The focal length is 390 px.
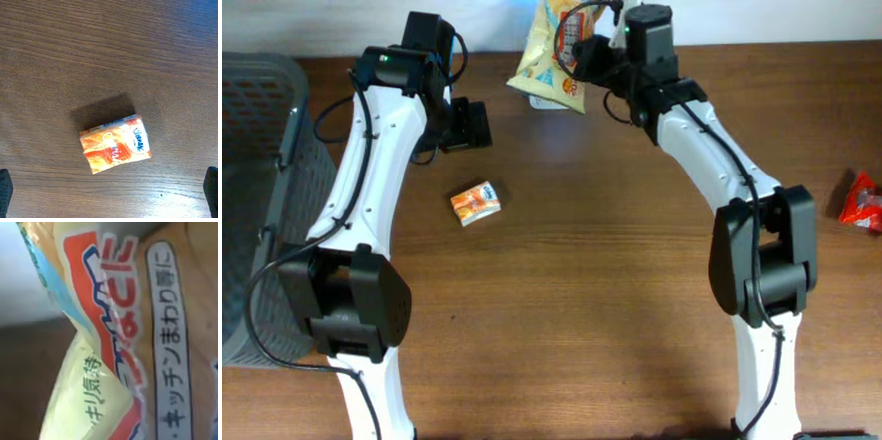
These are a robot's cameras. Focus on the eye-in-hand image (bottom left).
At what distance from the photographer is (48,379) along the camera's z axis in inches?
19.52

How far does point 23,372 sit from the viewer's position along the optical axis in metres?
0.55

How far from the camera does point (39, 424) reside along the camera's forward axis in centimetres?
47.9

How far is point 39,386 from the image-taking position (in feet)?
1.67
